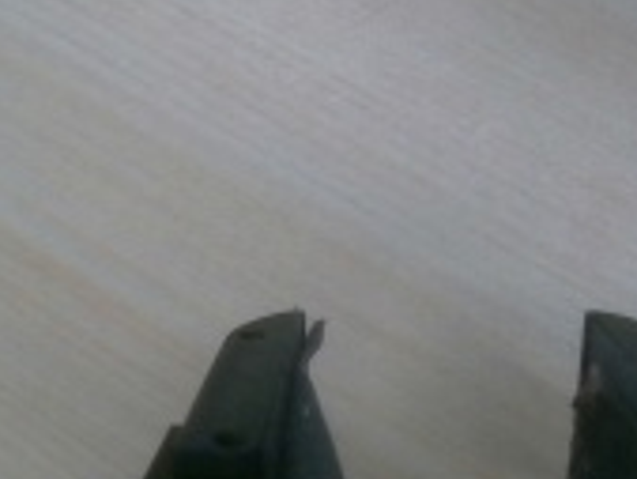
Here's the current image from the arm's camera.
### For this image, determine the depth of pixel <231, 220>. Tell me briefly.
I'd estimate 13.7 cm.

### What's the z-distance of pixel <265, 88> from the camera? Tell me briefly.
Roughly 14.2 cm from the viewpoint.

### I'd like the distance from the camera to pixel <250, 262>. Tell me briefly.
Roughly 13.6 cm.

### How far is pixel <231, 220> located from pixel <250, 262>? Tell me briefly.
Roughly 0.8 cm in a straight line.

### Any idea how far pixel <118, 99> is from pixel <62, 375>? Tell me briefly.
About 4.7 cm.

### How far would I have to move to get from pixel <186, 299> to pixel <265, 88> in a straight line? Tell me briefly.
About 3.8 cm, straight-line.

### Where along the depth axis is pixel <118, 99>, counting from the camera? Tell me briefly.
Around 14.4 cm.

